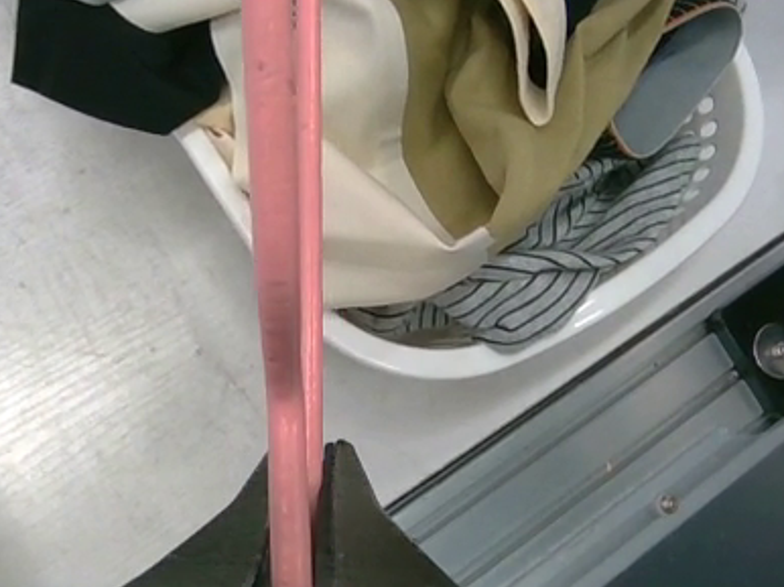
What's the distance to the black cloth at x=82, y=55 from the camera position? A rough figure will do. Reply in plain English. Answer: In this image, the depth of the black cloth at x=82, y=55 is roughly 28 cm.
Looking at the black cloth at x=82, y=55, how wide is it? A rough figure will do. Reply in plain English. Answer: The real-world width of the black cloth at x=82, y=55 is close to 3 cm.
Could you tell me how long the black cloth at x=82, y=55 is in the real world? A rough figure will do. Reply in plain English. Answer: The actual length of the black cloth at x=82, y=55 is close to 8 cm.
